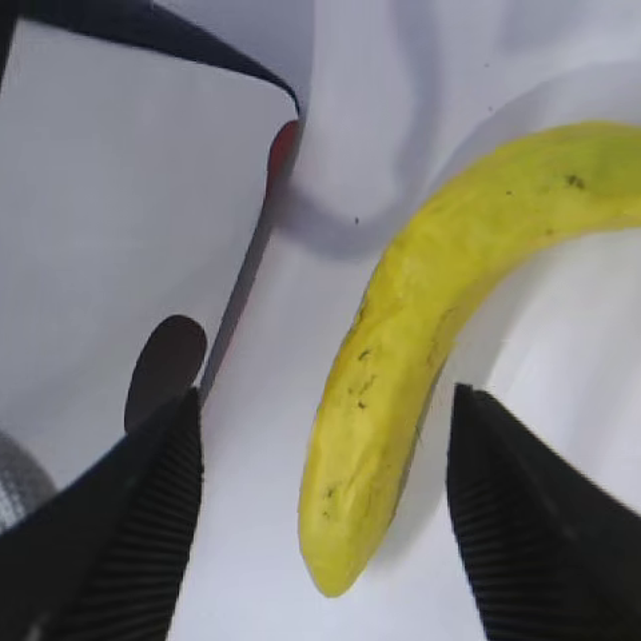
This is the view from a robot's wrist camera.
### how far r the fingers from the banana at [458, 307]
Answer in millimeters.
95

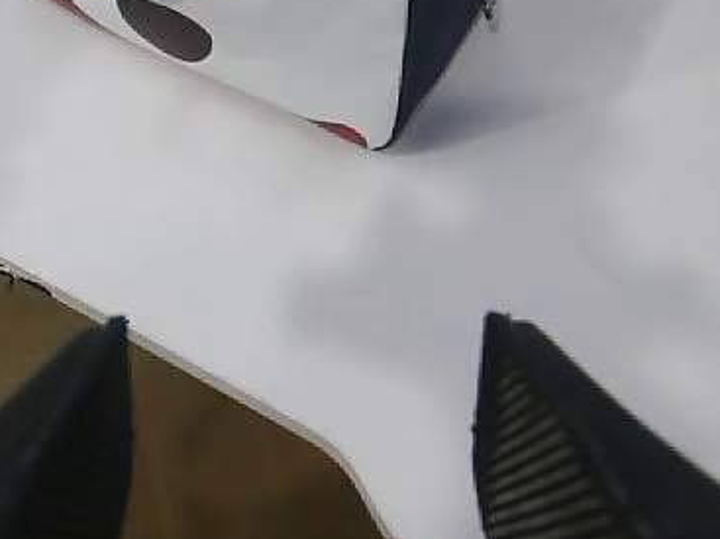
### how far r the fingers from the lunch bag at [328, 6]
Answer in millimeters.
313

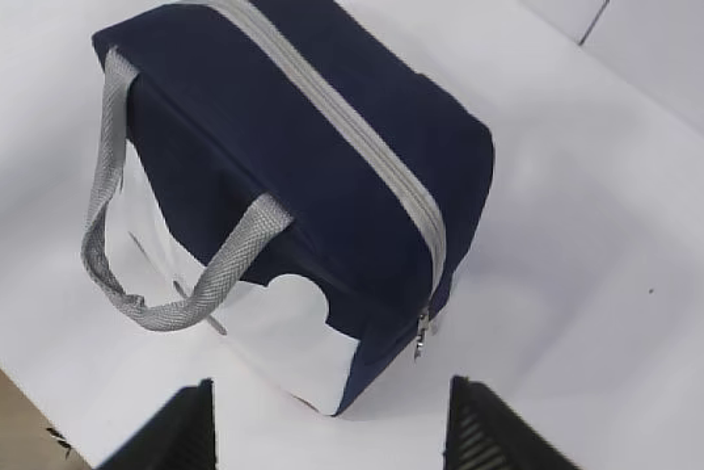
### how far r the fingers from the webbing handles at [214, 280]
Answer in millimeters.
212

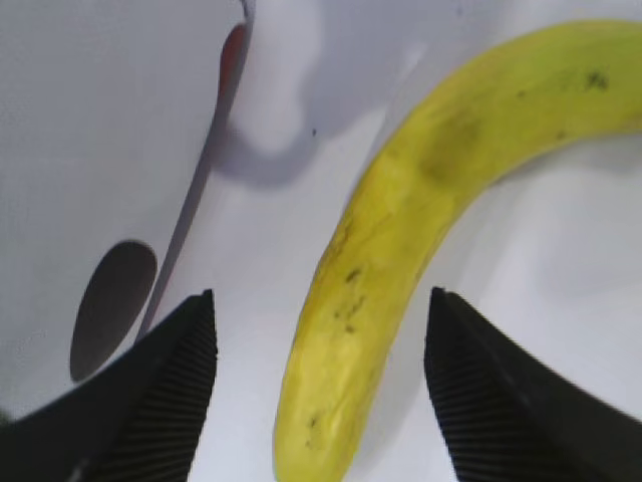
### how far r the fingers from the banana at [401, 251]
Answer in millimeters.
38

